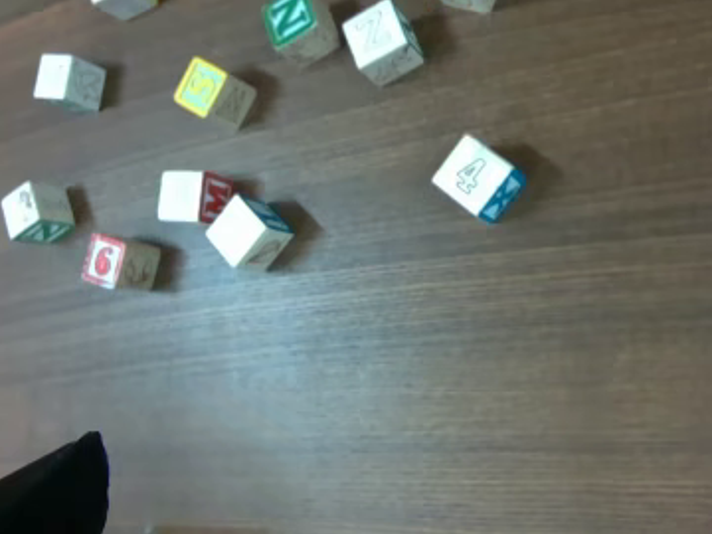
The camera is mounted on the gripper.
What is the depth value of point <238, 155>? Approx. 40.5 cm
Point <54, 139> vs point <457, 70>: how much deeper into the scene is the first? Approx. 13.4 cm
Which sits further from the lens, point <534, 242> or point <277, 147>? Point <277, 147>
